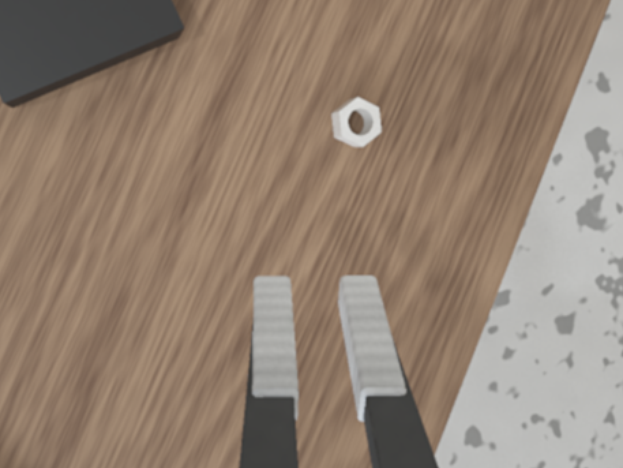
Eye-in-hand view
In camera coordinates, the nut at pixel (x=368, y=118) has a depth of 18.6 cm.
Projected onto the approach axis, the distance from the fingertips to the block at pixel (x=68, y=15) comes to 6.7 cm.
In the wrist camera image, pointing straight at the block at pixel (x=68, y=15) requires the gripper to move up.
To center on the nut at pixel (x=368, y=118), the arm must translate right.
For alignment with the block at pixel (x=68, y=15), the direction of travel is left.
